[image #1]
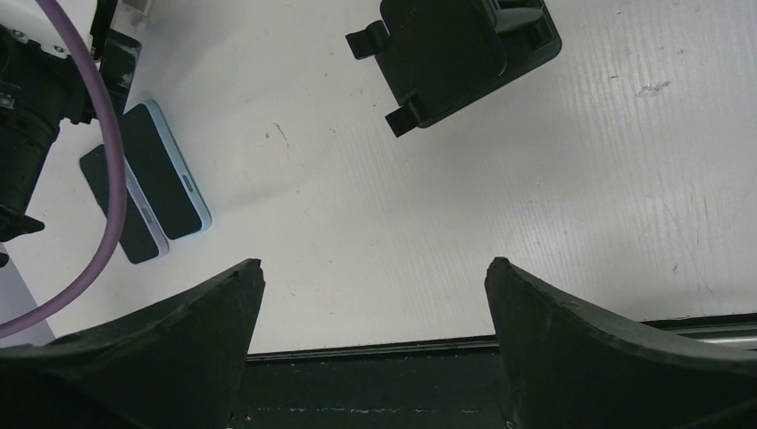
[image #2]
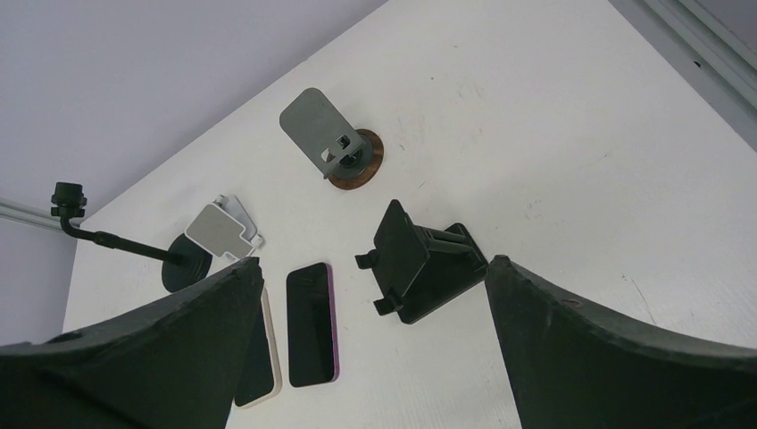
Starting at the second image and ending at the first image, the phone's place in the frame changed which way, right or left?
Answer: left
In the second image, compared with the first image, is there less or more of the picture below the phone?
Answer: less
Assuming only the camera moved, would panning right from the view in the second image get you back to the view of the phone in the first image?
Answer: yes
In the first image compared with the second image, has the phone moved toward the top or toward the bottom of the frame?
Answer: toward the top
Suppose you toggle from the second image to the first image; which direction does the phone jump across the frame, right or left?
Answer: left
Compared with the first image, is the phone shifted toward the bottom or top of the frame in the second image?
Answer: bottom
